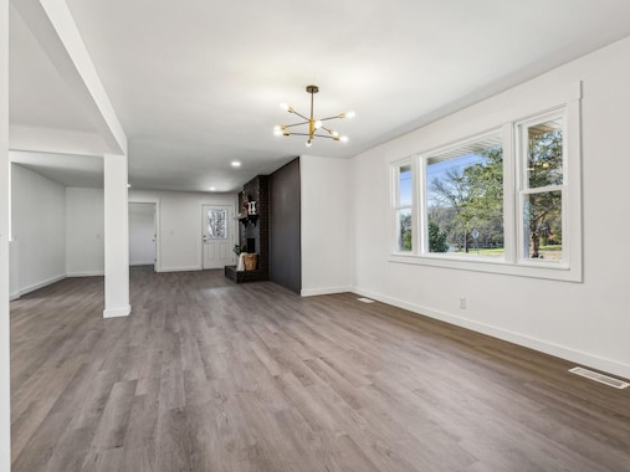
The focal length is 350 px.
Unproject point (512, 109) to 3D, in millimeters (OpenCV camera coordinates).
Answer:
(1929, -1226, 3242)

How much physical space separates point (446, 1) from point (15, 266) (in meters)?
7.84

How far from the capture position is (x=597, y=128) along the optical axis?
2570 mm

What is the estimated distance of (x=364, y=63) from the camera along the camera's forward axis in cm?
289

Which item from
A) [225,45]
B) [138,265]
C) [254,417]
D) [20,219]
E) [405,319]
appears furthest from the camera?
[138,265]

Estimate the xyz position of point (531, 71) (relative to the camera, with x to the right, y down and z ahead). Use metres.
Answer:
(1.90, -1.44, 2.91)

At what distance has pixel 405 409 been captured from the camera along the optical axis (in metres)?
2.15

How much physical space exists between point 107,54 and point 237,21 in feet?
3.80

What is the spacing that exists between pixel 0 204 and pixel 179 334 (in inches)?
117

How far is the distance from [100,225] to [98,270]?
1.22 meters

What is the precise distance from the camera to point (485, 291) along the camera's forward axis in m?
3.56

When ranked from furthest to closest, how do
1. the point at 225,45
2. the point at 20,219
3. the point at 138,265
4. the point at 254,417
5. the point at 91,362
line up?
the point at 138,265 → the point at 20,219 → the point at 91,362 → the point at 225,45 → the point at 254,417

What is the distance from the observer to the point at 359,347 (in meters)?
3.35

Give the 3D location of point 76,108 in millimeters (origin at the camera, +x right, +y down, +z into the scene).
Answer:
(-2596, -1398, 4051)

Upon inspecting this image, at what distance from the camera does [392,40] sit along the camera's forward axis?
254 cm

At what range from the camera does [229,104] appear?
3.84m

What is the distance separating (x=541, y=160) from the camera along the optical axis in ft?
10.2

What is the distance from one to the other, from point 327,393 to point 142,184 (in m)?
8.85

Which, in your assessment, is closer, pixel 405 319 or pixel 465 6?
pixel 465 6

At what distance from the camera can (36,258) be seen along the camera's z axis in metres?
7.72

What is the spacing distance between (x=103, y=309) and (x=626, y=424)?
239 inches

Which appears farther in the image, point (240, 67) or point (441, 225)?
point (441, 225)
